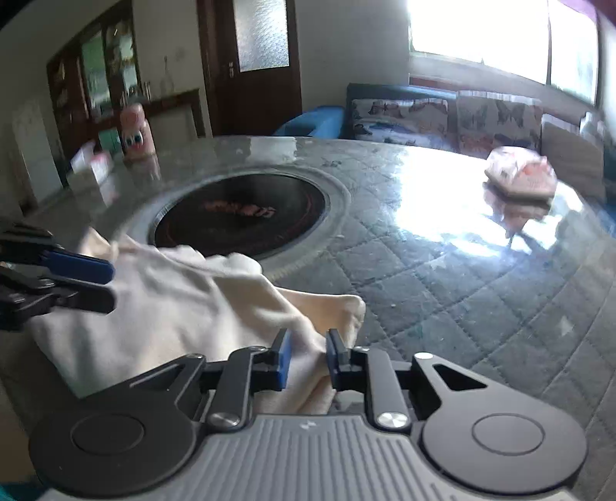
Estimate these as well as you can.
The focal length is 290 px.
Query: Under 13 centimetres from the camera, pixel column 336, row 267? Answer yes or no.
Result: no
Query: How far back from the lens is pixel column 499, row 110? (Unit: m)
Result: about 1.256 metres
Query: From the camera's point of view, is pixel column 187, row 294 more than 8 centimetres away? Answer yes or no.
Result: yes
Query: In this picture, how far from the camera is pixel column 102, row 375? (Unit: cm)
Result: about 14.2 centimetres
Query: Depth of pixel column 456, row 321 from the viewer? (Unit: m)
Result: about 0.196 metres
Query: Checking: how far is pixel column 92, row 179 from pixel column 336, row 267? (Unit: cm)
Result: about 62.2 centimetres
